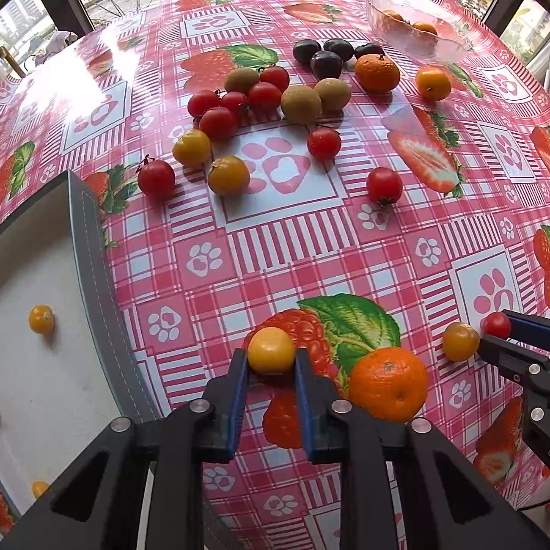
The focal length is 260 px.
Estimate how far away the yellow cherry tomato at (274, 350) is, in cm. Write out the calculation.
Physical size ≈ 2.2 cm
Endpoints: (247, 350), (295, 350)
Apparent size = 295 - 247 = 48 px
Depth = focal length · physical size / apparent size = 260 · 2.2 / 48 = 11.9 cm
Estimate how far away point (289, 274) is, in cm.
13.7
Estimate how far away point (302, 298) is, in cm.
13.5
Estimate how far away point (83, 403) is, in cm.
12.1
